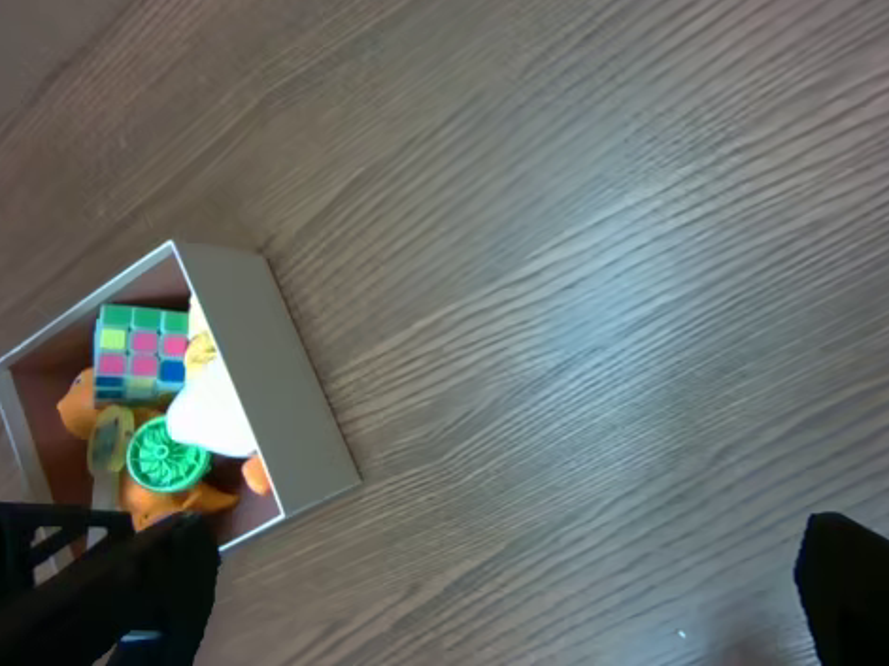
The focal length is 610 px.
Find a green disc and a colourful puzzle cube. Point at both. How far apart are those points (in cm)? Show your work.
Green disc: at (167, 465), depth: about 41.6 cm
Colourful puzzle cube: at (140, 338), depth: about 42.9 cm
Offset across the image: about 9.0 cm
Depth offset = 42.9 - 41.6 = 1.3 cm
Straight-line distance = sqrt(offset across the image^2 + depth offset^2) = sqrt(9.0^2 + 1.3^2) = 9.1 cm
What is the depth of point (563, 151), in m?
0.405
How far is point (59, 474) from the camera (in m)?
0.442
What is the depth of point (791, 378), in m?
0.362
